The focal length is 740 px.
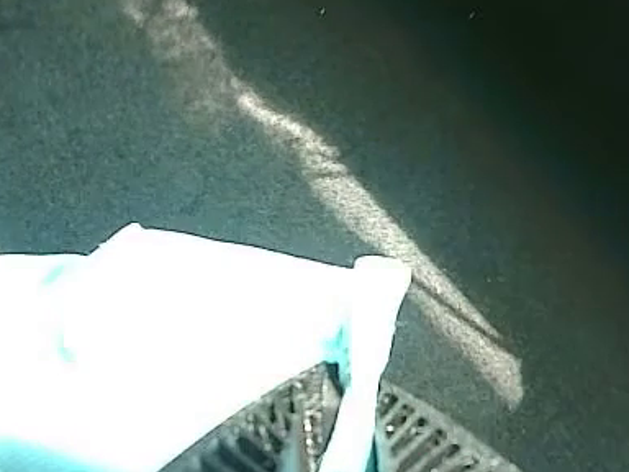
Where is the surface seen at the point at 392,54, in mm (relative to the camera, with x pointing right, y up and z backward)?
(36, 82, -340)

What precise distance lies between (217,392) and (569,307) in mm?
222

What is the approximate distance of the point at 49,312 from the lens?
0.16 meters

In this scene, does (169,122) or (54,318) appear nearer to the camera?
(54,318)

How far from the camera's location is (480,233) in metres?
0.33

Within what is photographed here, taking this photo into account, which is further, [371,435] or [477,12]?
[477,12]

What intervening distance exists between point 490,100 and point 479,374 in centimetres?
12.7

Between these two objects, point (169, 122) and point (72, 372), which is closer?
point (72, 372)

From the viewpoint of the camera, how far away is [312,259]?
31.3cm

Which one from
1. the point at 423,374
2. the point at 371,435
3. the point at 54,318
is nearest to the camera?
the point at 371,435

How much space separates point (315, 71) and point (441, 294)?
0.11 metres

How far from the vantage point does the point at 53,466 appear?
5.88 inches

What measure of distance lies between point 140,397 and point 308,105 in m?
0.20

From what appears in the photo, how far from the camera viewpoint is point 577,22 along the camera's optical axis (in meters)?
0.36

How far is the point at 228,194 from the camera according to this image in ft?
1.03

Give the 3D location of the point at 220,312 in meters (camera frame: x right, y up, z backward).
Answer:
(-0.020, -0.016, -0.158)

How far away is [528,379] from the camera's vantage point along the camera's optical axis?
0.32m

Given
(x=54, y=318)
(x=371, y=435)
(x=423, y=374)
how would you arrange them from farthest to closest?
(x=423, y=374)
(x=54, y=318)
(x=371, y=435)

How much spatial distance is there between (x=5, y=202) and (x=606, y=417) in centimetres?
26.5

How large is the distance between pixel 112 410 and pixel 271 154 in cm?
18.4

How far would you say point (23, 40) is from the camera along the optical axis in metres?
0.32

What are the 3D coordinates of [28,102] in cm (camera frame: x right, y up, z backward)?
(-11.4, 5.3, -31.0)

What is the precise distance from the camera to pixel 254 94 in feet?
1.07
